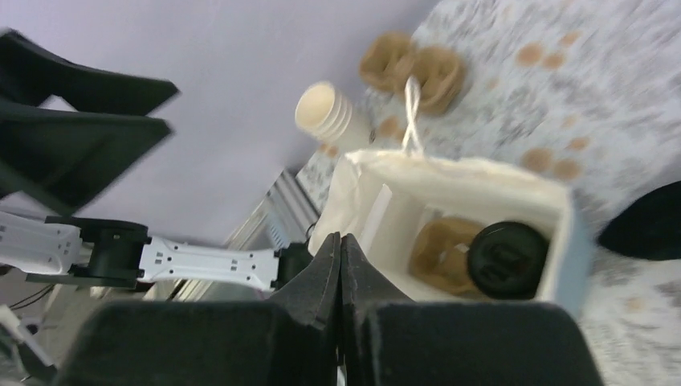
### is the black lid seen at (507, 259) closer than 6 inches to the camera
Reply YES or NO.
NO

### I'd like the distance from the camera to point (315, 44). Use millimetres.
682 millimetres

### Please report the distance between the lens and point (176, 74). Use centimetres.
59.7 centimetres

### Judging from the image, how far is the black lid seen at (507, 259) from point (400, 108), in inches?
16.2 inches

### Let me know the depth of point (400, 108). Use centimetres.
68.3 centimetres

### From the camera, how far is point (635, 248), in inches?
15.0 inches

